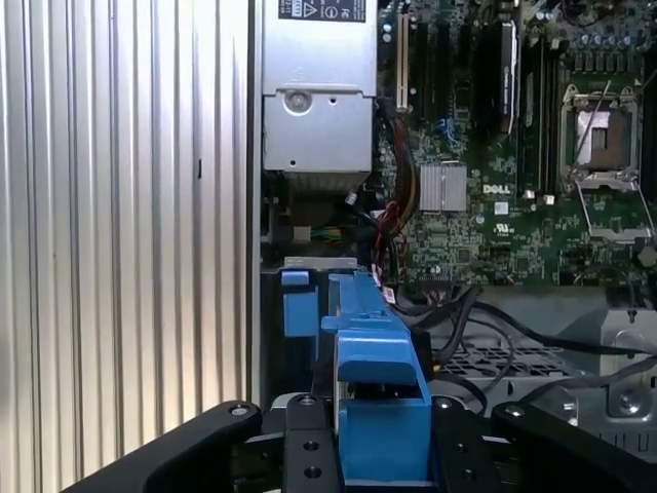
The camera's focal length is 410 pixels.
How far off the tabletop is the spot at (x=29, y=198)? 0 millimetres
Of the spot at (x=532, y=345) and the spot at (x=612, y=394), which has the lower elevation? the spot at (x=532, y=345)
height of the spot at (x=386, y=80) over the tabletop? 22 millimetres
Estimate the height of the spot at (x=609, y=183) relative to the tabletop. 29 millimetres
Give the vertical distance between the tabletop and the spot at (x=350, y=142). 161 millimetres
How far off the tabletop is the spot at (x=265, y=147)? 161 millimetres
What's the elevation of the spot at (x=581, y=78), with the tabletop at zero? 24 millimetres
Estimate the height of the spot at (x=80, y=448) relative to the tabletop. 0 millimetres
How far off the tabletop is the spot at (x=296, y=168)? 161 millimetres
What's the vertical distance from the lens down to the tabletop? 396 millimetres
